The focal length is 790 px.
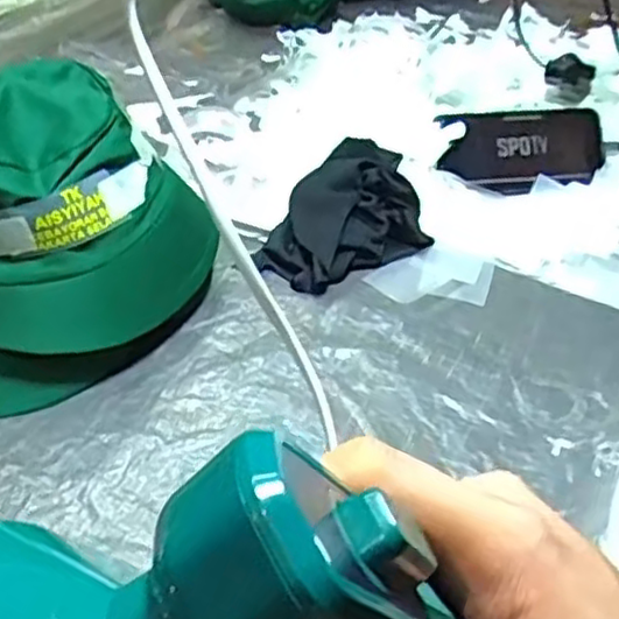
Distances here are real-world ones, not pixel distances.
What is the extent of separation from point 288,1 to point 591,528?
742 mm

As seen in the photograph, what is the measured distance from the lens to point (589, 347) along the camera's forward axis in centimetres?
56.5

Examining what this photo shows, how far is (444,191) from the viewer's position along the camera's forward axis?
2.236 feet

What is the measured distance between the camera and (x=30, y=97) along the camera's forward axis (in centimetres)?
48.1

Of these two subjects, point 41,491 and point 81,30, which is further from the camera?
point 81,30

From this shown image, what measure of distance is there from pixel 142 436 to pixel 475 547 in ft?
1.090

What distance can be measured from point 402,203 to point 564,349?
17.3cm

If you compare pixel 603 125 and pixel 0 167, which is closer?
pixel 0 167

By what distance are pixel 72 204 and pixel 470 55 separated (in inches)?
18.46

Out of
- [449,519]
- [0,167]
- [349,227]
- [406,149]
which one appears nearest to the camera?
[449,519]

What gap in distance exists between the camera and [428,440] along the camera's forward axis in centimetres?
49.8

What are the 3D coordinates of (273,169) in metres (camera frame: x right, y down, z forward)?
(-0.033, -0.130, 0.728)

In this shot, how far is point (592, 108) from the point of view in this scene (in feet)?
2.397

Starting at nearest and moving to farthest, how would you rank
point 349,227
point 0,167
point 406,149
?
point 0,167 < point 349,227 < point 406,149

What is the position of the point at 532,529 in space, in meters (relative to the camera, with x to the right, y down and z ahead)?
(0.055, 0.054, 0.193)

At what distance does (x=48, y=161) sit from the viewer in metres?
0.463

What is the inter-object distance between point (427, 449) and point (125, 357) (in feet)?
0.671

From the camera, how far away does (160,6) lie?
3.126 ft

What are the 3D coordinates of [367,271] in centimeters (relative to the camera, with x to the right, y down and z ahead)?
(4.6, -3.0, 61.7)

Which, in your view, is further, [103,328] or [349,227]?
[349,227]

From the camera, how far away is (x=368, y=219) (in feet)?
2.011

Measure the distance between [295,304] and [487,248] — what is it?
177 millimetres

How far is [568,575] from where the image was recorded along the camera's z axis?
191 millimetres
